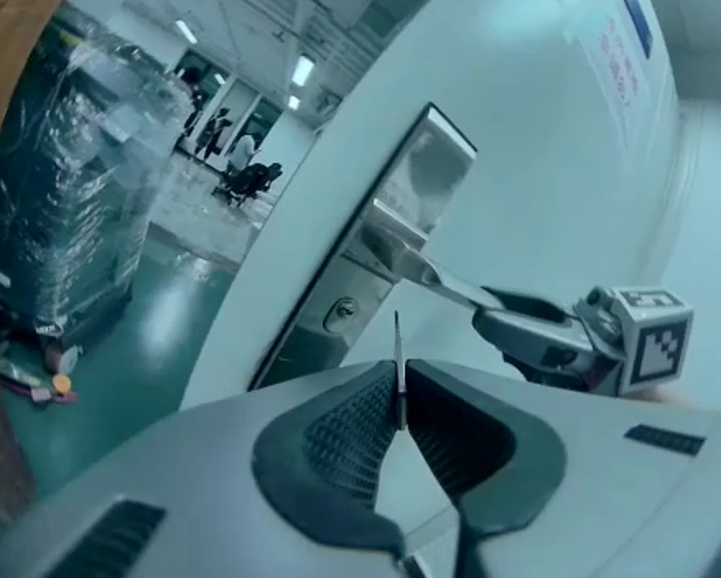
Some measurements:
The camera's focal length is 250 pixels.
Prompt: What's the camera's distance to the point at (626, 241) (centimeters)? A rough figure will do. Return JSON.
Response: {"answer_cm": 39}

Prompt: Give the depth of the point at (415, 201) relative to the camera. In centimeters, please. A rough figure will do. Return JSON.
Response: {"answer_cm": 20}

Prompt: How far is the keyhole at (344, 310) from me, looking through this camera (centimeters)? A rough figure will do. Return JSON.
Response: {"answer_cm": 23}

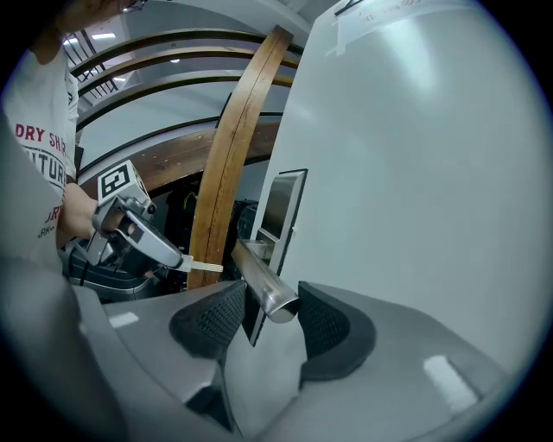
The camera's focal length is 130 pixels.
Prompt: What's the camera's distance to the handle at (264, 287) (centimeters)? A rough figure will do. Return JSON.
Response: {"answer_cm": 9}

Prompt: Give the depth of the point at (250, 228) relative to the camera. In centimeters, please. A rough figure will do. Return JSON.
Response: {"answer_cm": 104}

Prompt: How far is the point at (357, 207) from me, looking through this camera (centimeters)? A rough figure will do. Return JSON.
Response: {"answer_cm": 11}

